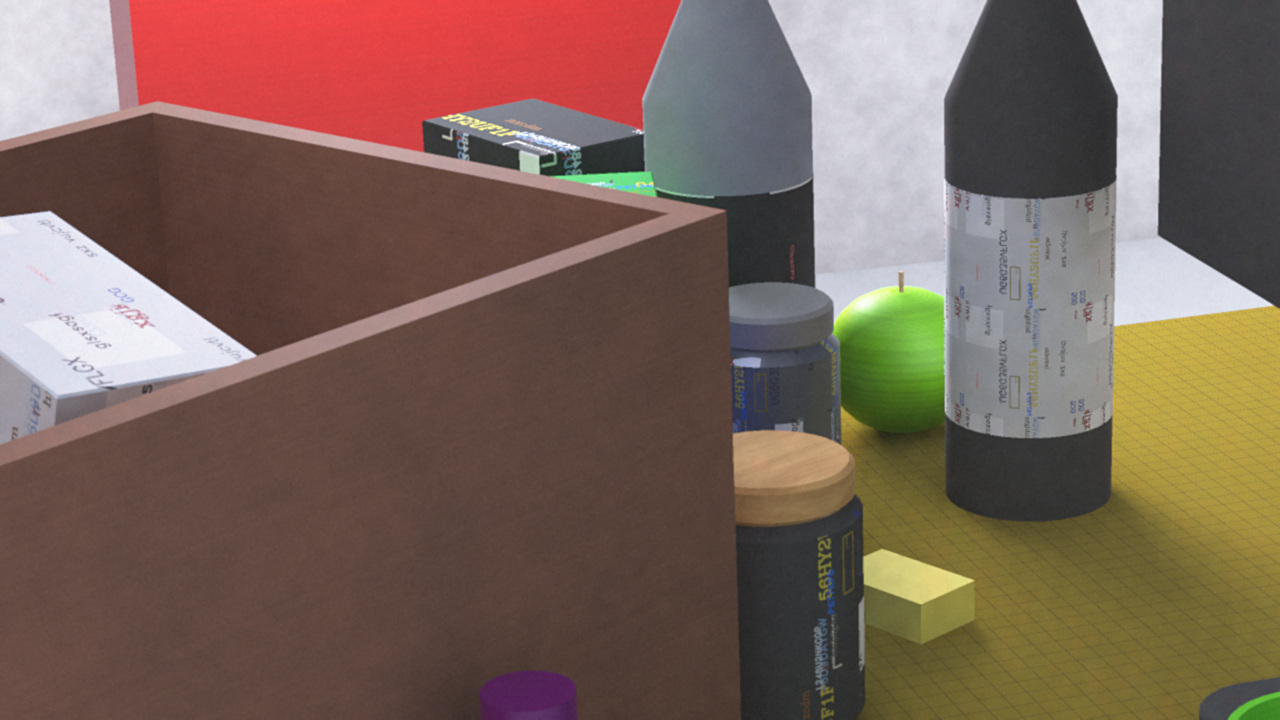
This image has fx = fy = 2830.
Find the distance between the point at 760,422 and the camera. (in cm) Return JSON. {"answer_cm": 118.9}
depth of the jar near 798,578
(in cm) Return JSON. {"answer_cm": 103.6}
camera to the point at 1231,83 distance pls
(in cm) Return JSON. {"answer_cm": 115.1}
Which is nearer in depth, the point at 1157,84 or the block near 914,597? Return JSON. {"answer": "block near 914,597"}
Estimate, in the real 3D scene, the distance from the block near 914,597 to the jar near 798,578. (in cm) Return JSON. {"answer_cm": 12.6}
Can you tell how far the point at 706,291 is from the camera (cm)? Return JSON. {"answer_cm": 95.9}
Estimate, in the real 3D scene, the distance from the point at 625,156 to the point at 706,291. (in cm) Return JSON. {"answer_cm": 36.2}
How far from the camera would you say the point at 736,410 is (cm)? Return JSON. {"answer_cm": 119.1}
